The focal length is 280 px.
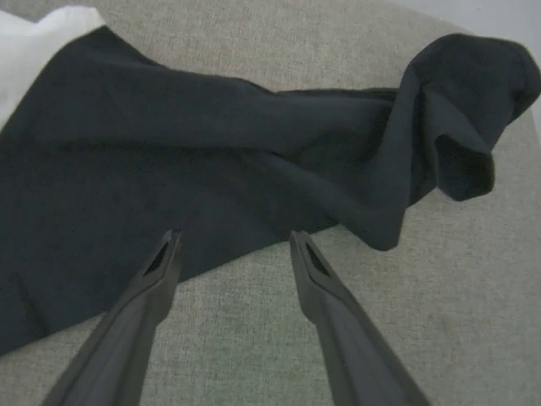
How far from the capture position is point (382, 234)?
0.529 feet

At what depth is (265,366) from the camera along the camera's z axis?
0.429 ft

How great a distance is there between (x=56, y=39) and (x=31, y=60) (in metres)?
0.018

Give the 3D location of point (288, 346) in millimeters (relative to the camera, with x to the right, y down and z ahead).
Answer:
(8, 69, 136)

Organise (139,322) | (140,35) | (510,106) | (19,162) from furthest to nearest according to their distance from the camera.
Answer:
(510,106) > (140,35) > (19,162) > (139,322)

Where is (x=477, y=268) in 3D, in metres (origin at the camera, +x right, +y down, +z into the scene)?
(0.128, 0.041, 0.187)

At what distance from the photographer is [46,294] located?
0.361 feet

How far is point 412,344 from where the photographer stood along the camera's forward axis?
158 millimetres

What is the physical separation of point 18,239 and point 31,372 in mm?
57

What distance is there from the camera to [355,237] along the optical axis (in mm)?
164

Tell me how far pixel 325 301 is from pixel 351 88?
0.162 m

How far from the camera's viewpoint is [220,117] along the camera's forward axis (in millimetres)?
151

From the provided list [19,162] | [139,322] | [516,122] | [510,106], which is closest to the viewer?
[139,322]

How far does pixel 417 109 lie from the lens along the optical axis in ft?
0.617

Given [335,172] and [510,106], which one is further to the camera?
[510,106]

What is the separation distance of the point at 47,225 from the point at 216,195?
82 mm

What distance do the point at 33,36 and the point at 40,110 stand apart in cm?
5.4

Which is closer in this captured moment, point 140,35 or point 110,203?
point 110,203

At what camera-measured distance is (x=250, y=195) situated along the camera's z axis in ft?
0.496

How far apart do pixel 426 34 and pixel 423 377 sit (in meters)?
0.251

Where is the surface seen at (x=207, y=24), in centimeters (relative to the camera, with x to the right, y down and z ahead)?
(-4.2, -11.9, 18.0)

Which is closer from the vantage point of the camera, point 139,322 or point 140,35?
point 139,322

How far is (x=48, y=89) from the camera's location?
130 millimetres
